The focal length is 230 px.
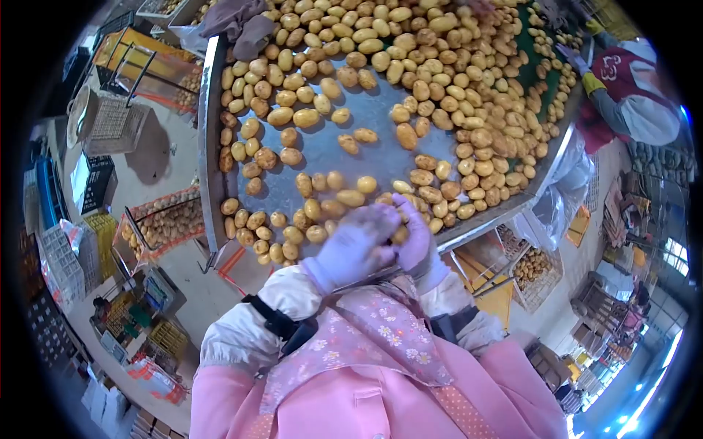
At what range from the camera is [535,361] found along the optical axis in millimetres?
1894

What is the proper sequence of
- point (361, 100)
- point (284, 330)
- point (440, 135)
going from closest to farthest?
1. point (284, 330)
2. point (361, 100)
3. point (440, 135)

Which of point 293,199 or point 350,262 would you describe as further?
point 293,199

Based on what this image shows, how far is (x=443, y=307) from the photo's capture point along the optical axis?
1.163 ft

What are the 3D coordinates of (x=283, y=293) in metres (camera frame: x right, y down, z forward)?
(-0.114, 0.089, 0.307)

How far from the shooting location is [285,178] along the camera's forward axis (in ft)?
1.573

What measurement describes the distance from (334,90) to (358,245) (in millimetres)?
319

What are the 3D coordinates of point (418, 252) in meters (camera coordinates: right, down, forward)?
(0.100, 0.035, 0.387)

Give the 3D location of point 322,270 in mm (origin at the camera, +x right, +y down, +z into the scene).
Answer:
(-63, 60, 351)

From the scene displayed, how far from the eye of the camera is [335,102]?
1.390ft

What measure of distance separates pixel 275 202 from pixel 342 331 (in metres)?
0.349

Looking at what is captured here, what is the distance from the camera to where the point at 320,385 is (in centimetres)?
19.6

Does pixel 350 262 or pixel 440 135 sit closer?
pixel 350 262

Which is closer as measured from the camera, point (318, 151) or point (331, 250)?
point (331, 250)

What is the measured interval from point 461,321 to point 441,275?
0.091m

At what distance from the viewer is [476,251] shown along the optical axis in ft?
4.042

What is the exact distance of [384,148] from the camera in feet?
1.565

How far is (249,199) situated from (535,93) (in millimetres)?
839

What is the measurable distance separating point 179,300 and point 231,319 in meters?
1.777

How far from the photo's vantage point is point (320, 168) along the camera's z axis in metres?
0.485

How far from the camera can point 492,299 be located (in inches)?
33.38

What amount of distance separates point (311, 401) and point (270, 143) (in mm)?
483

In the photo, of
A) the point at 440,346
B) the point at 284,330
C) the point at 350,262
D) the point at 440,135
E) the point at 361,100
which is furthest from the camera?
the point at 440,135
